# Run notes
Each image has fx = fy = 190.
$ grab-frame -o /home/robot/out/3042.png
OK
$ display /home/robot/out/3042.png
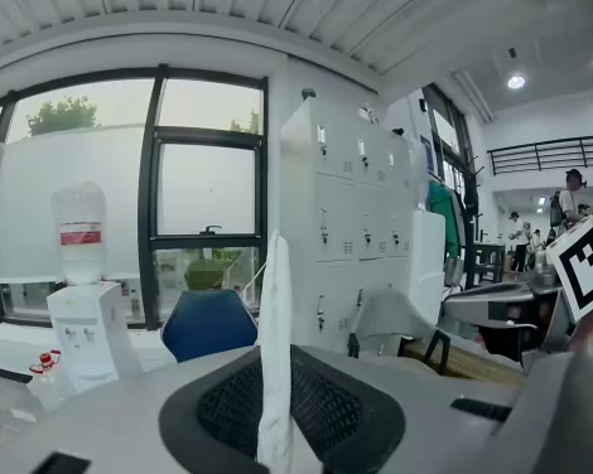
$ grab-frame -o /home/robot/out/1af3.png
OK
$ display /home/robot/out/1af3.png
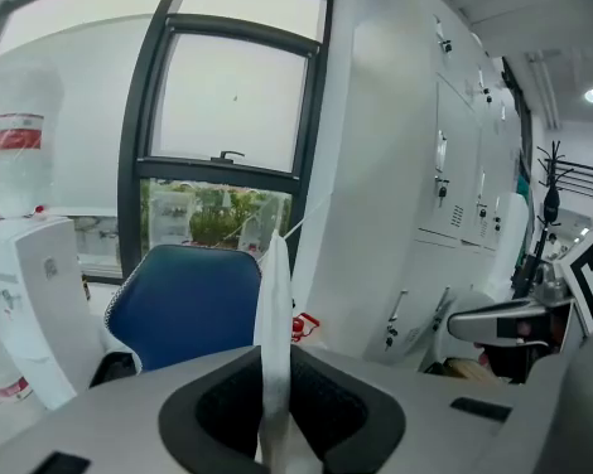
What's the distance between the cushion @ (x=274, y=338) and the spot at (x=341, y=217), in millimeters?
742 mm.
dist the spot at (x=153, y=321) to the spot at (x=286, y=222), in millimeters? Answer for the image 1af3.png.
963 mm.
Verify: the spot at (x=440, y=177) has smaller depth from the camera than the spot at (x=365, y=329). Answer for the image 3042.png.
No.
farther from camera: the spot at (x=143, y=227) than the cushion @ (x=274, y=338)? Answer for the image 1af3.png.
Yes.
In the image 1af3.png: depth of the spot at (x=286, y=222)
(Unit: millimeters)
1246 mm.
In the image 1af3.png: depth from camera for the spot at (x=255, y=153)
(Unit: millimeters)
1019 mm.
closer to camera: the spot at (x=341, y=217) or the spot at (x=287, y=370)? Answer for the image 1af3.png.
The spot at (x=287, y=370).
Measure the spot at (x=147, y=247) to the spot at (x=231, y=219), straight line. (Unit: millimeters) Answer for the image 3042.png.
706 mm.
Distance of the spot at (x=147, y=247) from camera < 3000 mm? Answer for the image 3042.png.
Yes.
